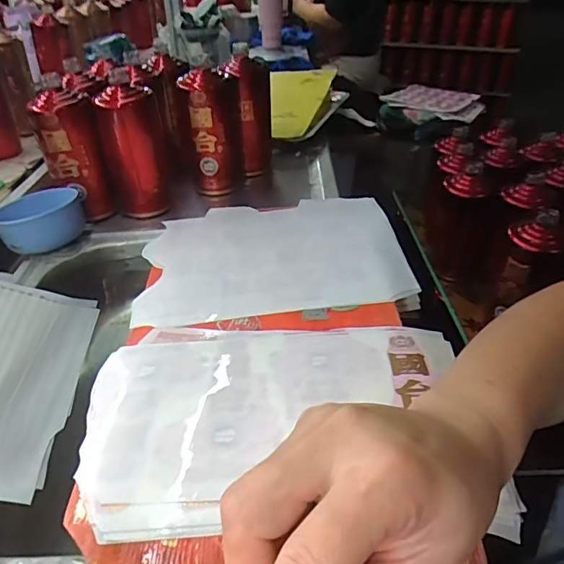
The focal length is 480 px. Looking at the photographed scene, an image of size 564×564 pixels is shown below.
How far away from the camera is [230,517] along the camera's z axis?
0.16 m

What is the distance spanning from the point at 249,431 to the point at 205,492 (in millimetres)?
57

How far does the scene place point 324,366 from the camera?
0.43m

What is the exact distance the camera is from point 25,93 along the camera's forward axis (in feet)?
2.64

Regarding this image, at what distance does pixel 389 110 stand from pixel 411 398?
60.55 inches

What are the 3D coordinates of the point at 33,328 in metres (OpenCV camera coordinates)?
(-0.269, 0.050, 0.526)

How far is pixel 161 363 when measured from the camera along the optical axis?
0.44 metres

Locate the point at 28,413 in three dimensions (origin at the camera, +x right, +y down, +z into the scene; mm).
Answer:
(-238, 124, 455)

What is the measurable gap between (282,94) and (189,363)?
0.82 meters

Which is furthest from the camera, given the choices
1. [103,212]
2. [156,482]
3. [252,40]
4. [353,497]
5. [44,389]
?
[252,40]

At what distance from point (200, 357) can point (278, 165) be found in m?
0.46

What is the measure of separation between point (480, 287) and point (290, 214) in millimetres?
369

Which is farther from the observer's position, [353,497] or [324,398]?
[324,398]

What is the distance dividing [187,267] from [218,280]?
0.152ft

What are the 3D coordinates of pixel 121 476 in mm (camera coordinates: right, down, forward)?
(-116, 141, 351)

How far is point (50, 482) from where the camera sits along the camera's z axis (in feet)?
1.35

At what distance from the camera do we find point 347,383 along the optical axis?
0.41 meters

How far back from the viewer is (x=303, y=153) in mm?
856

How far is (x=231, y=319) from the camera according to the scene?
500 mm

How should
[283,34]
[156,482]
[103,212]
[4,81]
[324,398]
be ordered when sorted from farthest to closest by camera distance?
[283,34] > [4,81] > [103,212] > [324,398] > [156,482]

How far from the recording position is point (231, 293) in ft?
1.75

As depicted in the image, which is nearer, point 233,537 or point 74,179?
point 233,537
